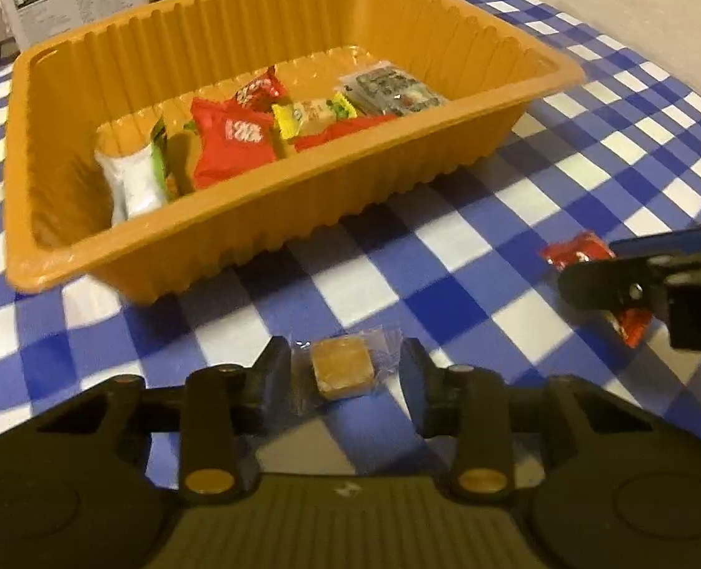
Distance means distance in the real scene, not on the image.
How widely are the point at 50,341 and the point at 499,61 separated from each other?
0.905ft

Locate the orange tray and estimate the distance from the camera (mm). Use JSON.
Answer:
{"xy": [234, 240], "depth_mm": 180}

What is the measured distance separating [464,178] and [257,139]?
0.11m

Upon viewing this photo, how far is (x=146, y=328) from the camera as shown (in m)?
0.18

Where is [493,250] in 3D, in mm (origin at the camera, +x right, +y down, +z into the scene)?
(68, -15, 213)

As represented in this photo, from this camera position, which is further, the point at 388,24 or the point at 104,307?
the point at 388,24

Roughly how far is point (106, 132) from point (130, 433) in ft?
0.83

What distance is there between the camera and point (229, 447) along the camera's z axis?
0.07 meters

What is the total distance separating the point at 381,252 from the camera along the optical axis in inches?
8.29

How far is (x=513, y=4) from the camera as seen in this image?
1.376ft

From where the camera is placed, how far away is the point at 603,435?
0.07 m

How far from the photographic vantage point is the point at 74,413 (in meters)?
0.08

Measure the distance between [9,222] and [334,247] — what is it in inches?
5.46

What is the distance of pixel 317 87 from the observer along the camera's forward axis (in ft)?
0.96

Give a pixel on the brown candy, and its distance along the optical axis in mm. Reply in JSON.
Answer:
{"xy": [342, 375], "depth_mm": 161}

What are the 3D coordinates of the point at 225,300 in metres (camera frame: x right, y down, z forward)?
(-0.053, 0.007, 0.193)

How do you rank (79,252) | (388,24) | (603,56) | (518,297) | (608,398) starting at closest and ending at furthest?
(608,398) → (79,252) → (518,297) → (388,24) → (603,56)

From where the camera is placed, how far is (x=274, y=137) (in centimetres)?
25.3

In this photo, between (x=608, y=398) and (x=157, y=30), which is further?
(x=157, y=30)
